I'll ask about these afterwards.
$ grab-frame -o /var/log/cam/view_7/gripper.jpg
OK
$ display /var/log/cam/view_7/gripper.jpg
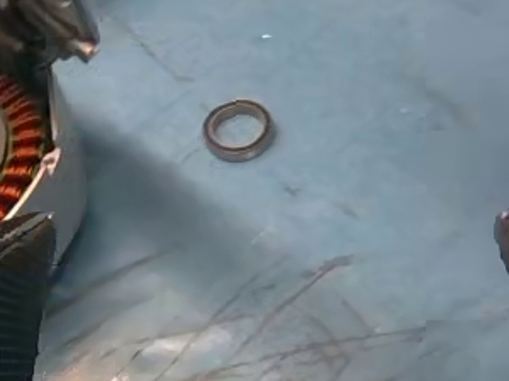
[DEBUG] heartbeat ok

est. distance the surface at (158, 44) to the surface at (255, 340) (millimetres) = 115
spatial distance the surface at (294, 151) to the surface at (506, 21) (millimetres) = 85
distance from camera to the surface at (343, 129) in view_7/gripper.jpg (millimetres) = 197
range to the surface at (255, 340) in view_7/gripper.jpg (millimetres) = 161
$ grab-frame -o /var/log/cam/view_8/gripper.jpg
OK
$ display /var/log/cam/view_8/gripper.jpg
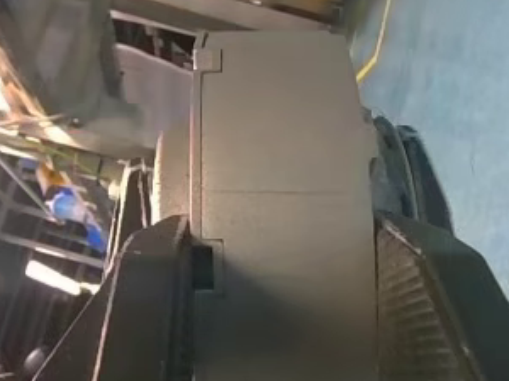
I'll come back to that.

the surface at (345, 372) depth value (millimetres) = 93
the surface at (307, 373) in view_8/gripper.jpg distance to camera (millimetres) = 93
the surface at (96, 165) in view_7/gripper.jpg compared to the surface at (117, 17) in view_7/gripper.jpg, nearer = surface at (96, 165) in view_7/gripper.jpg
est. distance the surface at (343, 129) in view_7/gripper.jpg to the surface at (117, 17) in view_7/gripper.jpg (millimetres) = 98
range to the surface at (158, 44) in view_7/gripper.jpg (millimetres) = 229
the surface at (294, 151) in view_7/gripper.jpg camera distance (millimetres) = 194
